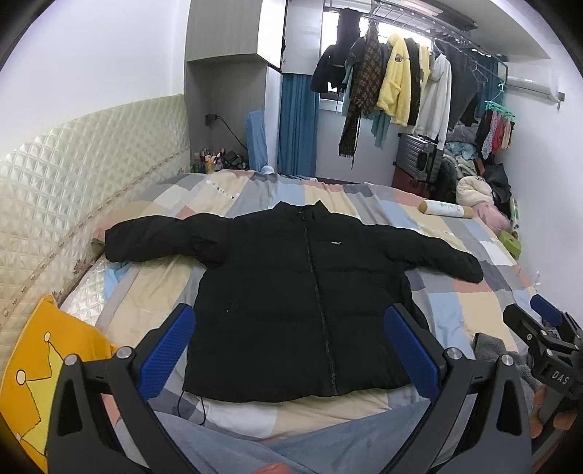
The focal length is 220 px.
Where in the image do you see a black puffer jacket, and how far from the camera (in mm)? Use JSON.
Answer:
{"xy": [292, 292], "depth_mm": 511}

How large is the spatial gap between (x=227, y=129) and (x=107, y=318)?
1.473m

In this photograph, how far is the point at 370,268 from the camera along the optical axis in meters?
0.595

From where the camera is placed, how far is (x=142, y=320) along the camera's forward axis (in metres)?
0.436

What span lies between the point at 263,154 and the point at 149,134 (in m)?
0.798

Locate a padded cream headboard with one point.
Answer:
[73,171]

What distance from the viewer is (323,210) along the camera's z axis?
0.821 meters

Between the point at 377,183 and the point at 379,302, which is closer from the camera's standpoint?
the point at 379,302

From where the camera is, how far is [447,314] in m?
0.494

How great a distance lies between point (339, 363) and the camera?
13.83 inches

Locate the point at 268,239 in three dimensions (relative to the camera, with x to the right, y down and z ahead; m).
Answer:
(-0.062, -0.002, 0.686)

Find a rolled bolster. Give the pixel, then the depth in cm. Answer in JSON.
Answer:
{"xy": [448, 210], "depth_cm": 95.9}

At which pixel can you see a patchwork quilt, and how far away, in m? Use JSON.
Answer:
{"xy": [456, 284], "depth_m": 0.593}

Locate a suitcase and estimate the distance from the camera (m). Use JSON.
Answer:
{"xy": [419, 157], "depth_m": 1.731}

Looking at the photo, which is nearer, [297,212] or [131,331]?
[131,331]

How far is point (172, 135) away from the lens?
38.53 inches

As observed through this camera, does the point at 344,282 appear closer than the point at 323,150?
Yes

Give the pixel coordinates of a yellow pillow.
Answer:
(40, 365)

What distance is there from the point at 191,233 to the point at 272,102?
1489 mm

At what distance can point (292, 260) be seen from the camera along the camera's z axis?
24.10 inches

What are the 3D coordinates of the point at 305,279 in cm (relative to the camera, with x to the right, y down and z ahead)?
(4.2, 9.8, 55.2)

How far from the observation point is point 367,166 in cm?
238.6

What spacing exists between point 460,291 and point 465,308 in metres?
0.072
